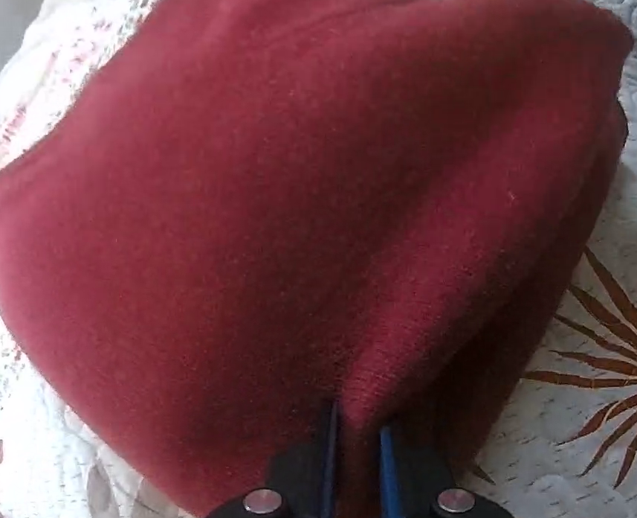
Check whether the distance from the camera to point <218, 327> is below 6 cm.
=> no
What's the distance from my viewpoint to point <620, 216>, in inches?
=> 6.8 in
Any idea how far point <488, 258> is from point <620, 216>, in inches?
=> 3.9 in
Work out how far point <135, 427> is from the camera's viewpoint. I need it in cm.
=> 13.8 cm
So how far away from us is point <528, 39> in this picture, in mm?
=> 133 mm
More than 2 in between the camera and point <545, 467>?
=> yes
